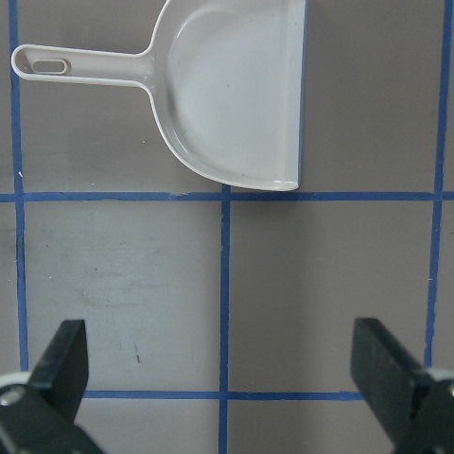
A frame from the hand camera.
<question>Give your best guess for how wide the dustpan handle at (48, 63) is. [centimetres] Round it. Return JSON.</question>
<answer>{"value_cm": 3}</answer>
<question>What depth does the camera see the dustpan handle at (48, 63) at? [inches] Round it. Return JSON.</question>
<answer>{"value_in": 17}</answer>
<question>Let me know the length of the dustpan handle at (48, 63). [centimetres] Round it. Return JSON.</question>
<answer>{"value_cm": 14}</answer>
